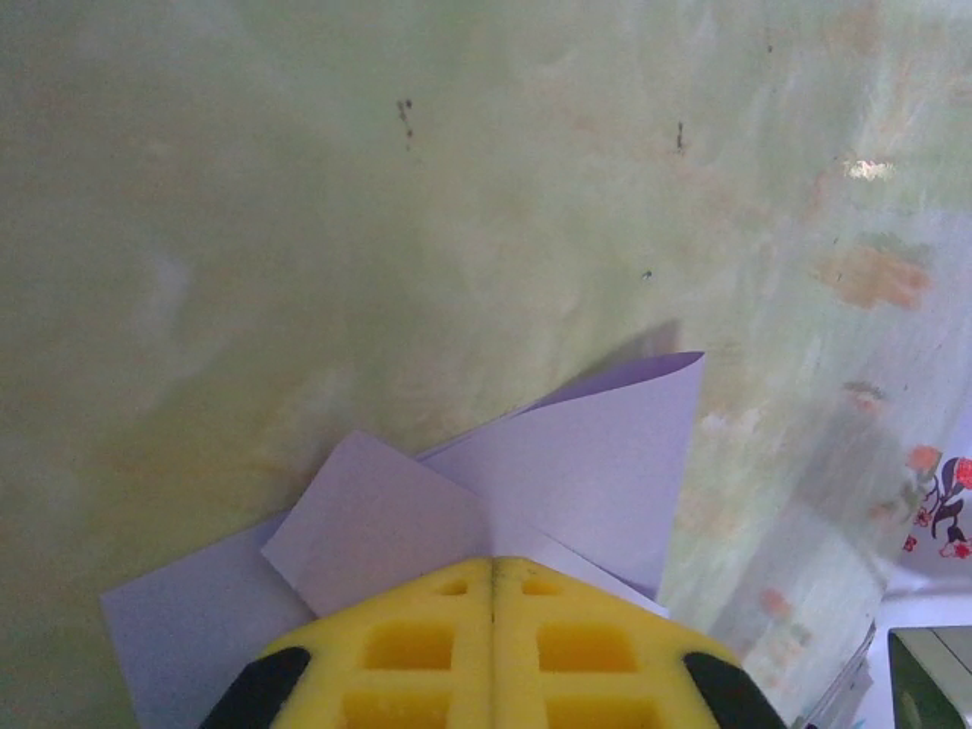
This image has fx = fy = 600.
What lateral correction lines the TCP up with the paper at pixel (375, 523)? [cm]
1.4cm left to line up with the paper at pixel (375, 523).
